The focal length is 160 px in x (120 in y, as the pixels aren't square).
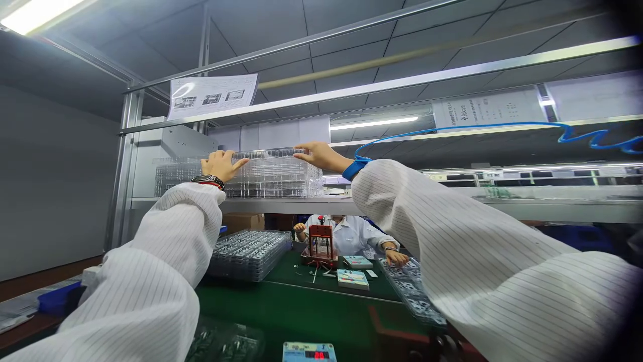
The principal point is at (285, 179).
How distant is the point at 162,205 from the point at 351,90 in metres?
0.455

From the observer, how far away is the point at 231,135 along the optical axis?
1.069 meters

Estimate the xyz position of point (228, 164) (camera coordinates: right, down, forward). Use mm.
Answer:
(-137, -47, 377)

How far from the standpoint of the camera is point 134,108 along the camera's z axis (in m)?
0.620

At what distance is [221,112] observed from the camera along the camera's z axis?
1.481ft

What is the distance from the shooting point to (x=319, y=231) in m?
0.918

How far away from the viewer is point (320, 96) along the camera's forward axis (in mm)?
343

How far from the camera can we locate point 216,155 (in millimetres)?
397

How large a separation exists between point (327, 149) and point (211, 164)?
0.263 metres

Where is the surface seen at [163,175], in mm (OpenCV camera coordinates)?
(-409, -19, 527)

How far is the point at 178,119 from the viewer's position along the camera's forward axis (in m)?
0.513

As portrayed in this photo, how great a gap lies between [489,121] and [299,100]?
81.9 cm

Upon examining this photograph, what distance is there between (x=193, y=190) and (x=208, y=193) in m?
0.023

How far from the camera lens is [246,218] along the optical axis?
2313mm

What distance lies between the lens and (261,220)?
2.654 m

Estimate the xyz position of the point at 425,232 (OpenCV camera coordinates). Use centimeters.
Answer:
(13.0, 6.4, 14.4)
